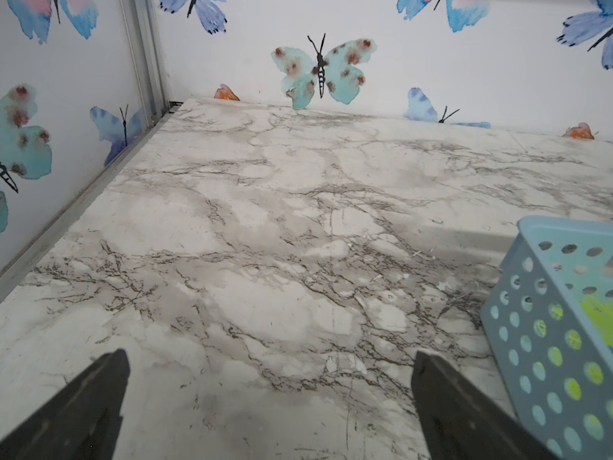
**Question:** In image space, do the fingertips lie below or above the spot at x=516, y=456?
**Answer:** In the camera image, the fingertips are above the spot at x=516, y=456.

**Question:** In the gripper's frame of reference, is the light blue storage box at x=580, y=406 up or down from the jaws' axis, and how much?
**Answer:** It's 2.5 inches down.

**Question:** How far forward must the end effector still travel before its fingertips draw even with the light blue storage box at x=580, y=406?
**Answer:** Something like 1.0 inches.

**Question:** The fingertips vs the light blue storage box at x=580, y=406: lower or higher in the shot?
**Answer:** The fingertips are higher in the shot.

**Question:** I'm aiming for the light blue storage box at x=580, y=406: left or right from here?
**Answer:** Easy: right.

